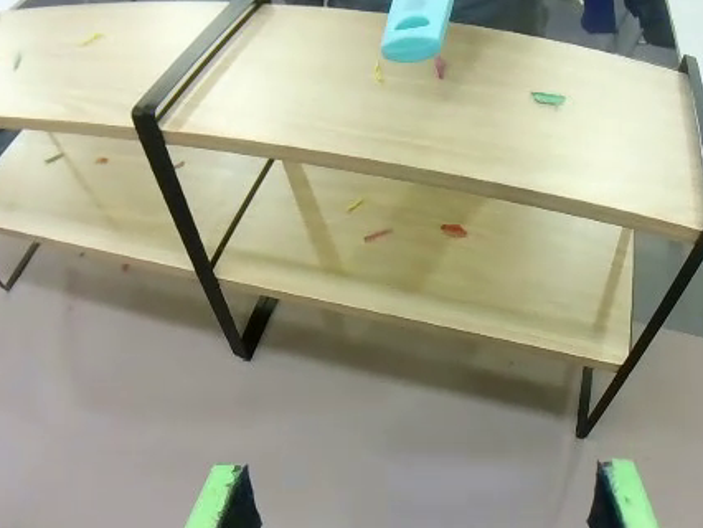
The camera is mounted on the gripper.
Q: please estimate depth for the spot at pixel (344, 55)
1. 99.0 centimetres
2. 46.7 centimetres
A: 2
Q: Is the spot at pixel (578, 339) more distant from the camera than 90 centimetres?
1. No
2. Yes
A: 1
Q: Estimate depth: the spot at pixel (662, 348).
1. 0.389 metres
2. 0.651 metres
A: 2
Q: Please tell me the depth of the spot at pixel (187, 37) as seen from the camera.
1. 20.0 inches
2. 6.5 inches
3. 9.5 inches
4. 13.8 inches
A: 1
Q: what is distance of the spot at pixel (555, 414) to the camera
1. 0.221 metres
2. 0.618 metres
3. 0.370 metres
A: 2
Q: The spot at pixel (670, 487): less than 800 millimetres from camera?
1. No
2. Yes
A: 2
